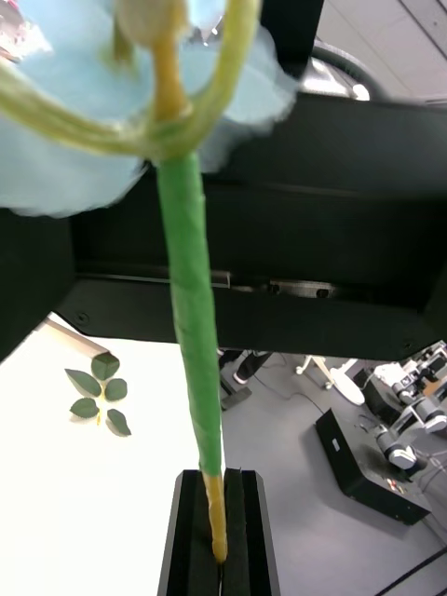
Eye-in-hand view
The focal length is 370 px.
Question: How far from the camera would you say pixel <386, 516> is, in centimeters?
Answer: 227.8 centimeters

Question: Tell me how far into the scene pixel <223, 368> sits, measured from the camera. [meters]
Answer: 2.477 meters

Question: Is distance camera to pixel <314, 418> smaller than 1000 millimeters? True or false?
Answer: false

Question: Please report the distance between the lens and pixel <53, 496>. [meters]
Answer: 0.359 meters

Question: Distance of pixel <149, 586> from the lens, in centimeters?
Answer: 35.2 centimeters

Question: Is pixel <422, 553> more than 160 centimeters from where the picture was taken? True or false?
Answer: true

